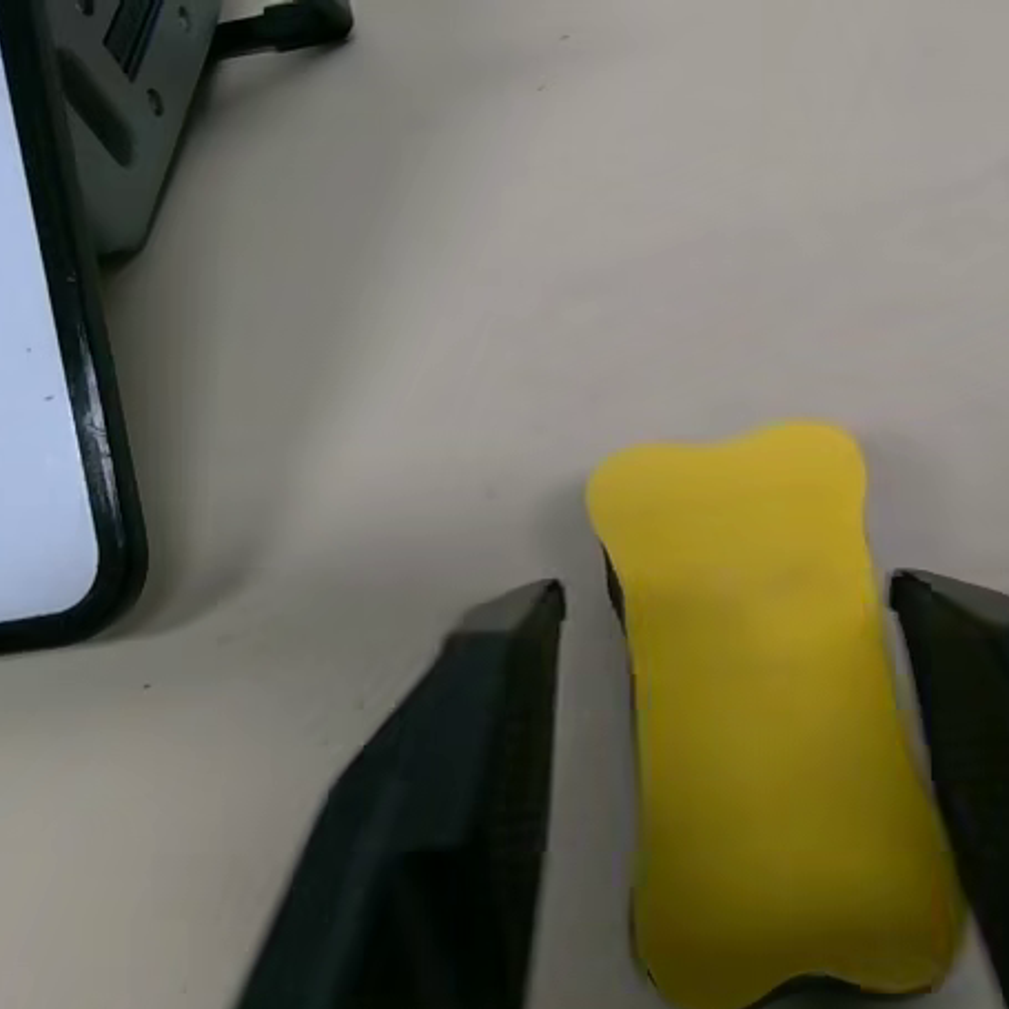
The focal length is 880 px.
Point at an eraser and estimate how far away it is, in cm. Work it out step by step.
Position in the image: (775, 710)
Endpoints: (737, 437), (806, 978)
Apparent size = √((806 - 737)² + (978 - 437)²) = 545 px
Real size ≈ 6.6 cm
Depth = focal length × real size / apparent size = 880 × 6.6 / 545 = 10.7 cm
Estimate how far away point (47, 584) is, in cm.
12.1
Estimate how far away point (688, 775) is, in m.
0.096
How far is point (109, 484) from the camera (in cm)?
12.2
